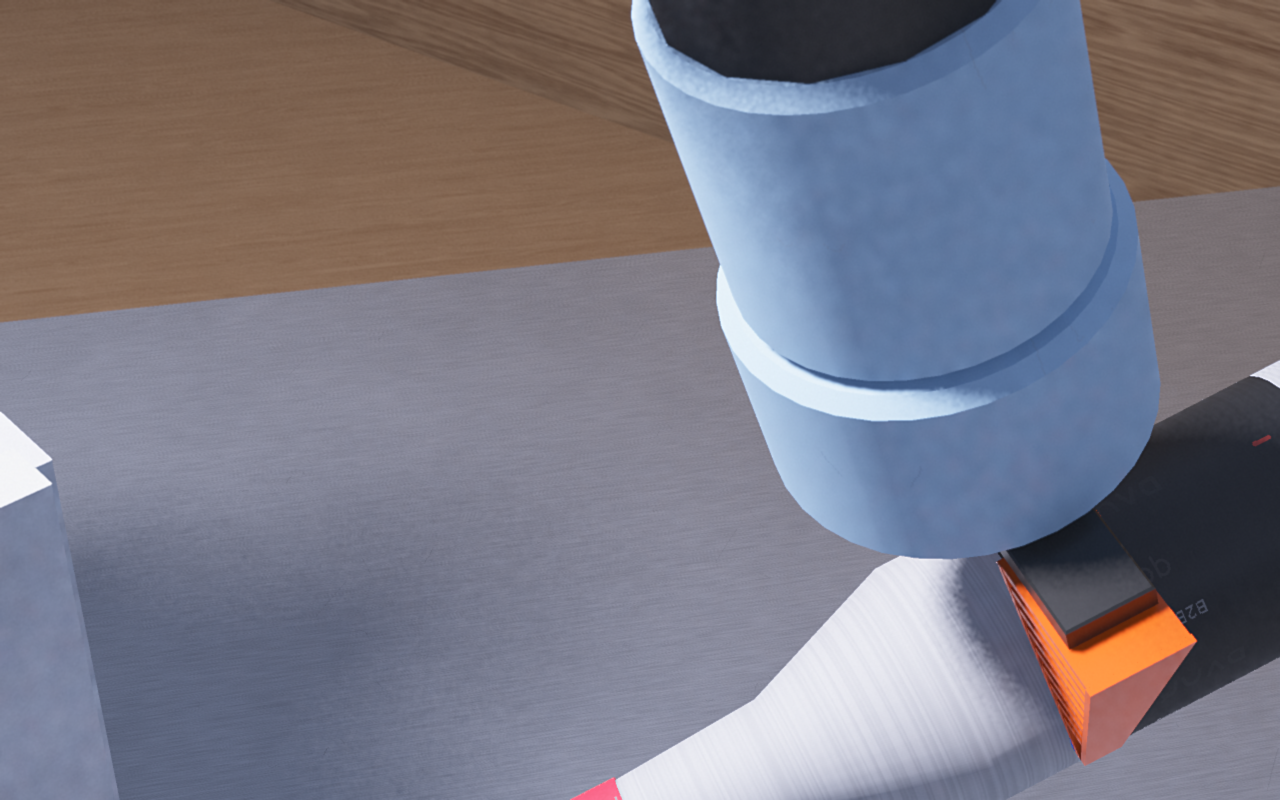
The distance from the camera to the spot at pixel (809, 125) comes out to 297 mm.
A string stretched from the spot at pixel (780, 377) to the spot at pixel (664, 534) would measure 476 mm.
From the viewpoint of this photo, the spot at pixel (619, 620) is 783 mm away.
The picture puts the spot at pixel (907, 331) at a depth of 329 mm.
The spot at pixel (882, 273) has a depth from the camera of 319 mm.
In this image, the spot at pixel (664, 534) is behind the spot at pixel (1130, 479) by roughly 382 mm.
Looking through the camera, the spot at pixel (780, 377) is about 353 mm away.
